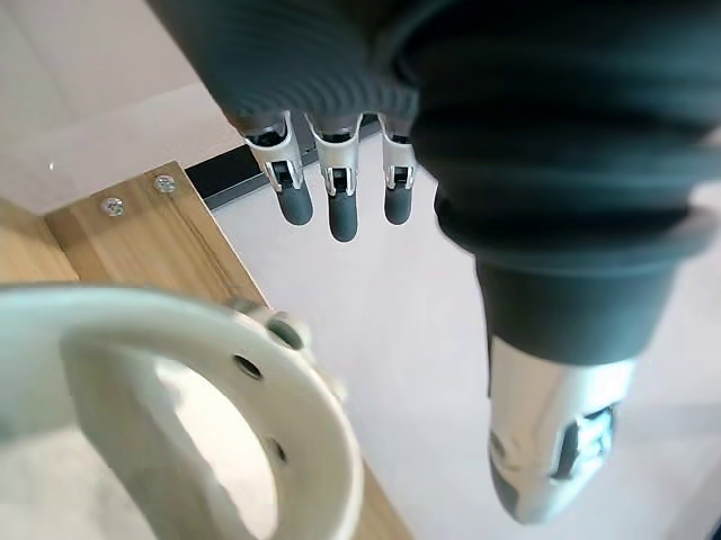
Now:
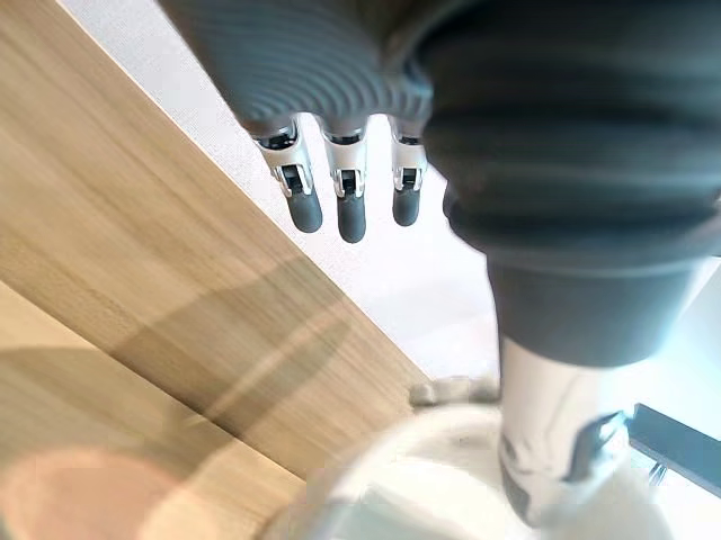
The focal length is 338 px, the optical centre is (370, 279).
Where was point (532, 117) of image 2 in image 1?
on the gripper
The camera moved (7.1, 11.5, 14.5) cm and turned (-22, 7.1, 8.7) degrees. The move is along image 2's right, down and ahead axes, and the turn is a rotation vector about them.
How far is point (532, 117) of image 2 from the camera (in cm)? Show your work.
In image 1: it moves with the camera, so can't triangulate
Depth by eye ≈ 4.8 cm
